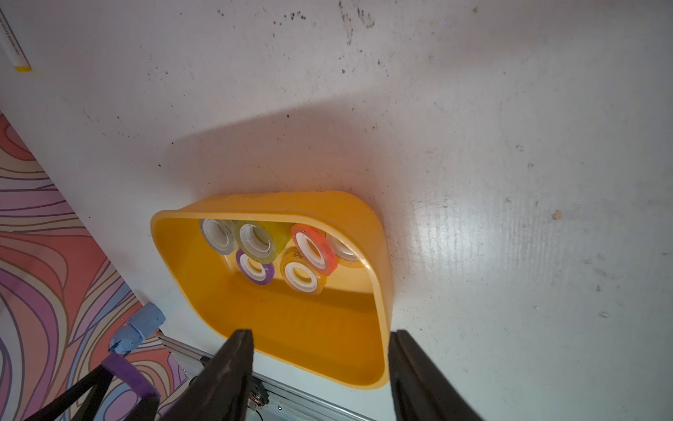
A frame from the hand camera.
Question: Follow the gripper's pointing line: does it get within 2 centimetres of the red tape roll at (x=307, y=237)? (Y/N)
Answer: N.

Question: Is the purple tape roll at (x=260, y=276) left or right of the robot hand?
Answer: Left.

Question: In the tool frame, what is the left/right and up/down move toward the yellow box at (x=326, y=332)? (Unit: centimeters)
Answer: 0.3 centimetres to the left, 13.7 centimetres down.

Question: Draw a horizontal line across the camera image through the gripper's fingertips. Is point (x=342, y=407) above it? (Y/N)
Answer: N.

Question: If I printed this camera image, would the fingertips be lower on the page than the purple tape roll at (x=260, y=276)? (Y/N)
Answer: Y.

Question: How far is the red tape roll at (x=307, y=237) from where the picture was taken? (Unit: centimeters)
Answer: Roughly 21.3 centimetres.

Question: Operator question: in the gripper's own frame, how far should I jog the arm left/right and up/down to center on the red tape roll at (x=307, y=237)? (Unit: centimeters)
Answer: 2.0 centimetres to the left, 2.8 centimetres down.

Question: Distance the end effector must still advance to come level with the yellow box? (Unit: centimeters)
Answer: Roughly 11.2 centimetres.

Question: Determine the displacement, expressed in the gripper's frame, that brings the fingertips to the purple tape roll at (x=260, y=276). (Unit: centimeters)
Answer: 8.7 centimetres to the left, 11.8 centimetres down, 17.2 centimetres forward.

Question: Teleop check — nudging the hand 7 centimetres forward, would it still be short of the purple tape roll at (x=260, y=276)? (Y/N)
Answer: Y.

